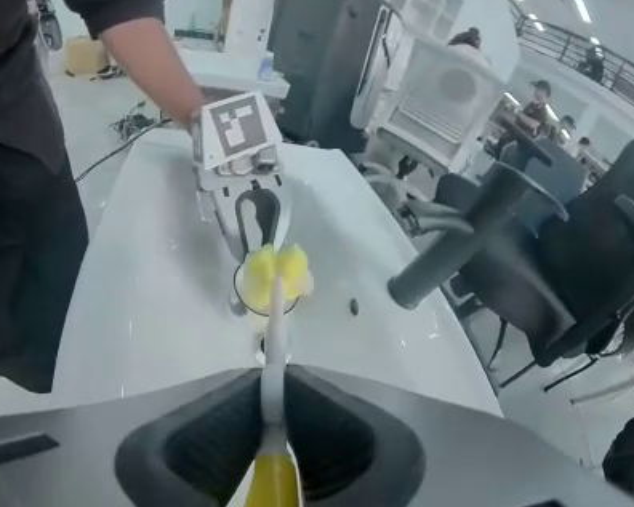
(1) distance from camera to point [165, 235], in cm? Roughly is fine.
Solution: 25 centimeters
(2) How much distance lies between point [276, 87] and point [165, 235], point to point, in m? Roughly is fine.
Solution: 0.80 meters
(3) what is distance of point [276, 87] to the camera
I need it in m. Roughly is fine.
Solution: 0.78 meters
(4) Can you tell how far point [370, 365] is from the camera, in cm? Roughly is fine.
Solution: 25 centimeters
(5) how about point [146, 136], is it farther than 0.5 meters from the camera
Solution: No
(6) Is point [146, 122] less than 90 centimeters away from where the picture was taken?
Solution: No
